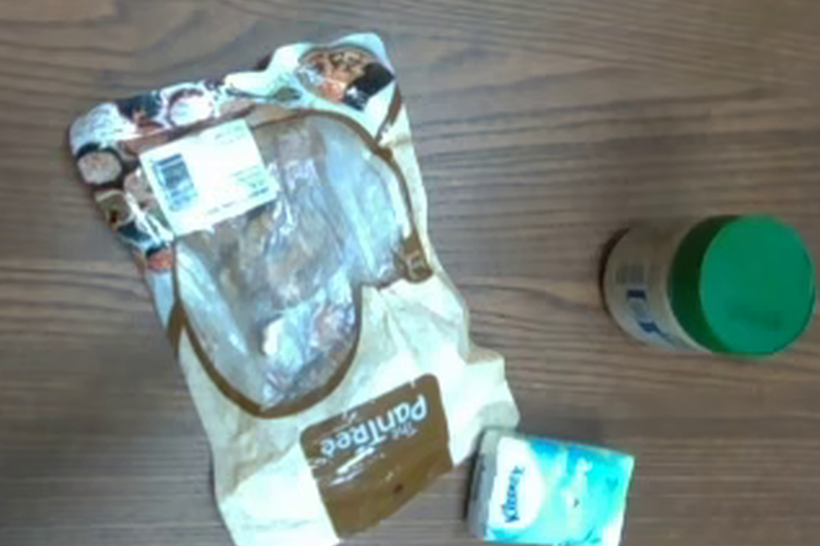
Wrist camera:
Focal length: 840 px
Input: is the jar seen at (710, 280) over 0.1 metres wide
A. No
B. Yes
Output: A. No
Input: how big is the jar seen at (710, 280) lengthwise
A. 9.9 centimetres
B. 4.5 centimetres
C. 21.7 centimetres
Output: A. 9.9 centimetres
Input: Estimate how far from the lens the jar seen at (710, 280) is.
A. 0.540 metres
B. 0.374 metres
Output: B. 0.374 metres
